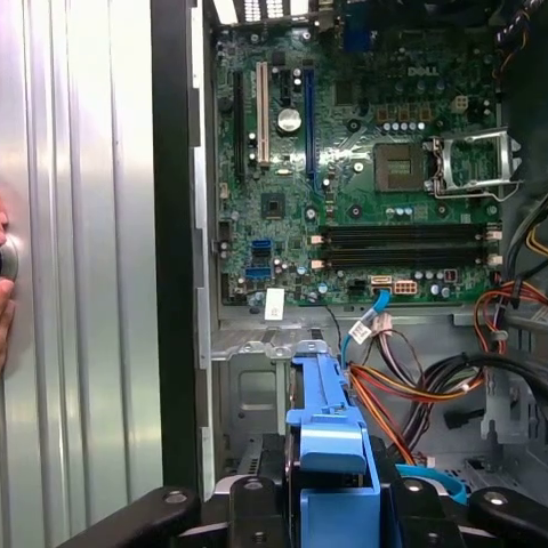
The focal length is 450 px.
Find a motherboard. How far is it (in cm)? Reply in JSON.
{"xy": [337, 214], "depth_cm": 39.2}
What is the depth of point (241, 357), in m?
0.41
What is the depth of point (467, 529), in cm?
10.2
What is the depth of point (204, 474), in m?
0.25
